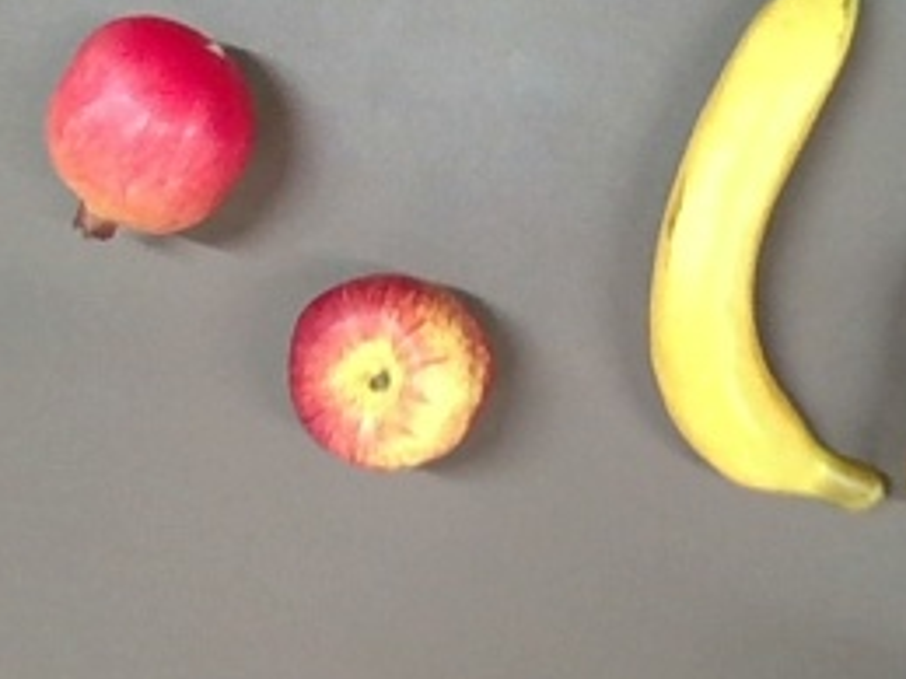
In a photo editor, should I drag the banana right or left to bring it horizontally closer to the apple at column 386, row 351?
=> Left.
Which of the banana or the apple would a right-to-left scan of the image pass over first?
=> The banana.
